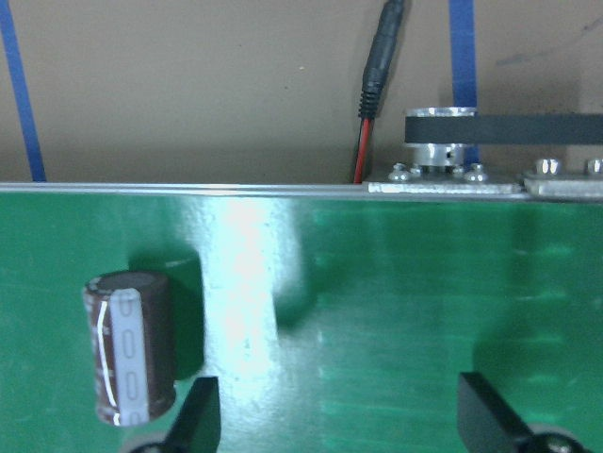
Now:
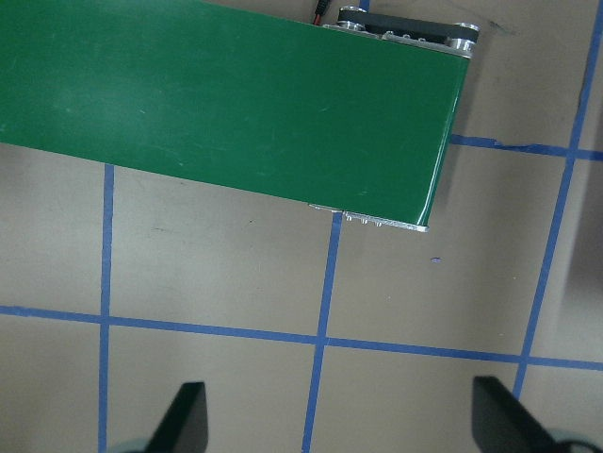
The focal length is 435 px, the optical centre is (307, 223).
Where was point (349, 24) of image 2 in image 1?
[432, 148]
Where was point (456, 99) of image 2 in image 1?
out of view
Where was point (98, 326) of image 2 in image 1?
out of view
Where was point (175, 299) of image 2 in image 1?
out of view
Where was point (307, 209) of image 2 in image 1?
out of view
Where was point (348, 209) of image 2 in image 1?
out of view
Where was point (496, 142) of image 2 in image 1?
out of view
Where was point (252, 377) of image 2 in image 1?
out of view
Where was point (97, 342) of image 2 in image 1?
out of view
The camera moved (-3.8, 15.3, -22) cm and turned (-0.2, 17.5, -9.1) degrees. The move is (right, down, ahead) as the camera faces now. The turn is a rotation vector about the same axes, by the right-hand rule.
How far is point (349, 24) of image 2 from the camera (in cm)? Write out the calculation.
Same point in image 1: (432, 148)
Lens distortion: small
With the camera's turn undone = (432, 148) rotated by (0.2, -17.5, 9.1) degrees = (306, 159)
Disparity in y = 159 - 24 = 135 px
Pixels from centre = 159 - 223 = -64 px
Depth = (focal length · move down - pixels from centre · move ahead) / disparity = (435 · 15.3 - (-64) · (-22)) / 135 = (6655.5 - 1408) / 135 = 5247.5 / 135 = 38.9 cm
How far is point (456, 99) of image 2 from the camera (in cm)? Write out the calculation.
Same point in image 1: out of view, so can't triangulate
Depth by eye ≈ 38.1 cm
